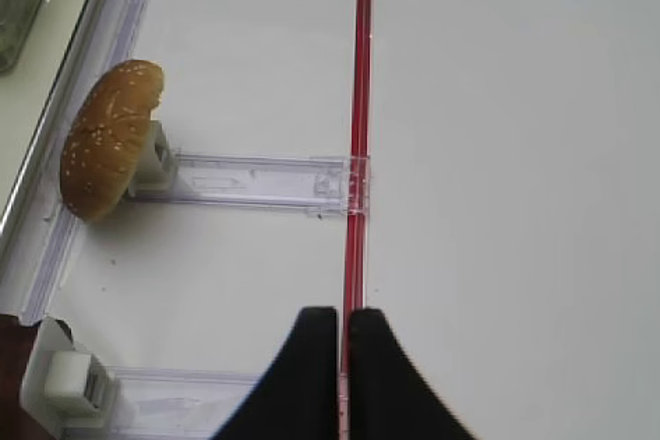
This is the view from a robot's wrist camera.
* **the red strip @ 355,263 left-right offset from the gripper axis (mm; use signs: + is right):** +8
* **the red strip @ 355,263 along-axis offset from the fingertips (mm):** 233
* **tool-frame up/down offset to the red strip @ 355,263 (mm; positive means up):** -111
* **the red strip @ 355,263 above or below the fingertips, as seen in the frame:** above
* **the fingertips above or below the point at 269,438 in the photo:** above
